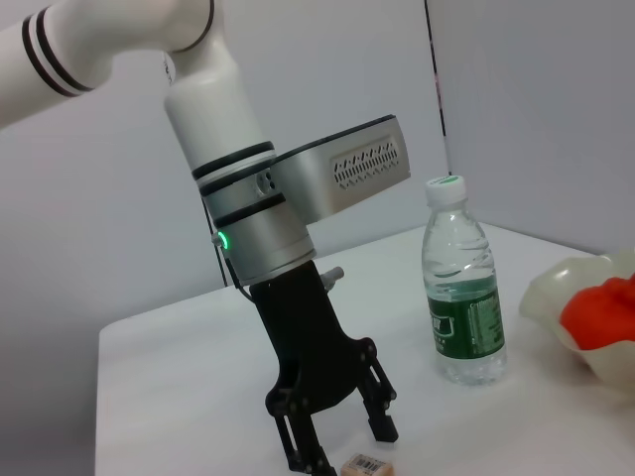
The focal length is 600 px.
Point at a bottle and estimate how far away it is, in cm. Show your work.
Position in the image: (459, 273)
Endpoints: (446, 176), (474, 384)
Size in pixels = √((474 − 446)² + (384 − 176)²) = 210 px
Actual size ≈ 18.1 cm
Depth = focal length × actual size / size in pixels = 600 × 18.1 / 210 = 51.7 cm
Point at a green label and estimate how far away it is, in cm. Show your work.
Position in the image: (466, 326)
Endpoints: (433, 331), (501, 321)
Size in pixels = √((501 − 433)² + (331 − 321)²) = 69 px
Actual size ≈ 5.7 cm
Depth = focal length × actual size / size in pixels = 600 × 5.7 / 69 = 49.6 cm
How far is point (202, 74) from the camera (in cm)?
38.6
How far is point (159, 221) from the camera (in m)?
0.871
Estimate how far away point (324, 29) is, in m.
0.883
